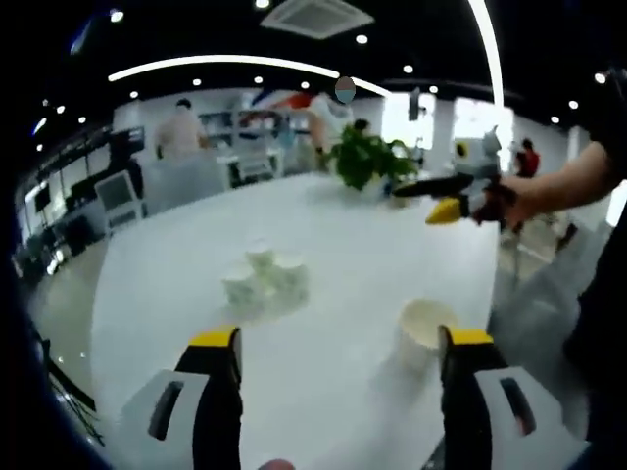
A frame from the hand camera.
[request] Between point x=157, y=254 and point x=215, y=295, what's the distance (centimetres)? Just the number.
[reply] 32
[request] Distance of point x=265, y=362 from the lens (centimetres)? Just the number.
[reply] 25
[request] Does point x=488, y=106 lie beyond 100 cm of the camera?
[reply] Yes
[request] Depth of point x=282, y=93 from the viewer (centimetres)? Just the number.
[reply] 449
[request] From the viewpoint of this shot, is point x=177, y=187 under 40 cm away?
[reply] No
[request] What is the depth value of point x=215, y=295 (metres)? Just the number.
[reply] 0.35
